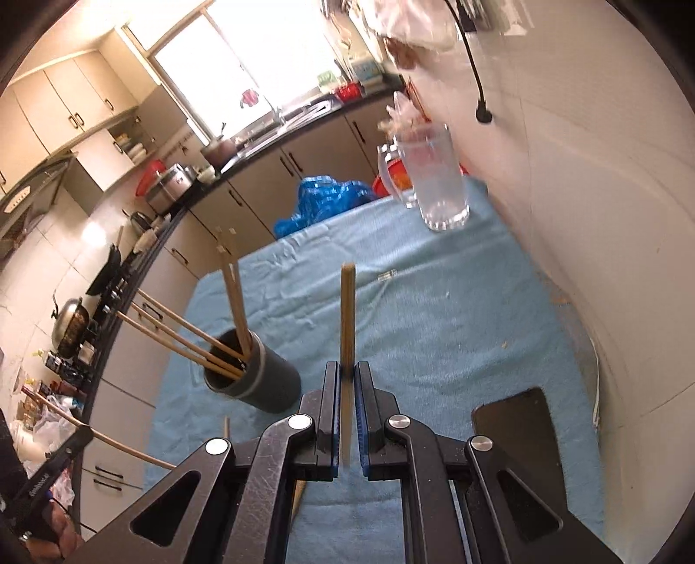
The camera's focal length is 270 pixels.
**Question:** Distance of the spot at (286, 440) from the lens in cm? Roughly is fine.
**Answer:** 7 cm

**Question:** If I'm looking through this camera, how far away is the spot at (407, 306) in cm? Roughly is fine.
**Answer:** 33 cm

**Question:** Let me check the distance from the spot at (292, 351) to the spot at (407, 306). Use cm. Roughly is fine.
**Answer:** 17 cm

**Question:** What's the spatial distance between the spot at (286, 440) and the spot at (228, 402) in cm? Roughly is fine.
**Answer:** 36 cm

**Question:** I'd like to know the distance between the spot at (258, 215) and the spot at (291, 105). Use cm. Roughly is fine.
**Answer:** 86 cm

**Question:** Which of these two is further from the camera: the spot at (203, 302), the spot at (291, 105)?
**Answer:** the spot at (291, 105)

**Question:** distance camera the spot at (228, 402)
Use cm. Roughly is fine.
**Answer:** 37 cm

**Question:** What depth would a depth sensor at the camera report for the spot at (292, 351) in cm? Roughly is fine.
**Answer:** 37 cm

